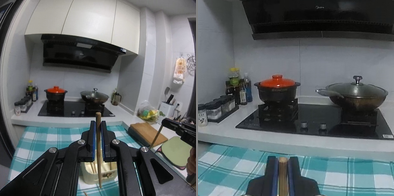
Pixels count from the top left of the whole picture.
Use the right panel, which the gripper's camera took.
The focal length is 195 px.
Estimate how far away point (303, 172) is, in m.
0.666
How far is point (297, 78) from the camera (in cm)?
127.0
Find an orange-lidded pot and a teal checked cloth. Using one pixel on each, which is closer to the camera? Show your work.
Orange-lidded pot: pixel (278, 89), depth ≈ 96.4 cm
Teal checked cloth: pixel (347, 185), depth ≈ 57.9 cm
Compare the depths: 57.9 < 96.4
Closer: teal checked cloth
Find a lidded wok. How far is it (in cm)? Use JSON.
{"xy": [353, 94], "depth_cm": 83.5}
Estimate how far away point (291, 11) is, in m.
0.975
